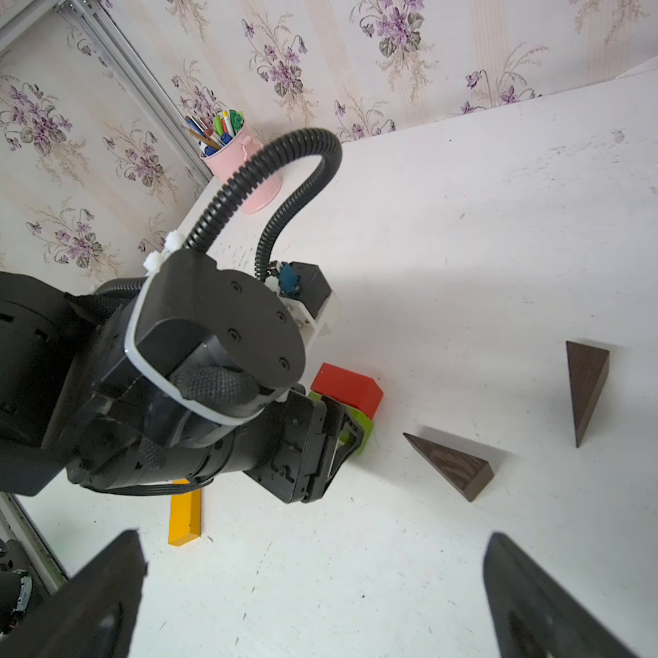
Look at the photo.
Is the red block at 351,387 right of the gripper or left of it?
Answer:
Right
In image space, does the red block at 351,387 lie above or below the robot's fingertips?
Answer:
Above
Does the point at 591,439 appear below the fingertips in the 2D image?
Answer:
No
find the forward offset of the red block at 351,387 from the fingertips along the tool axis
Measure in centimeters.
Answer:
About 22.9 centimeters
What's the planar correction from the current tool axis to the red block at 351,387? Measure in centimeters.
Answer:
Right 4.1 centimeters / down 10.5 centimeters
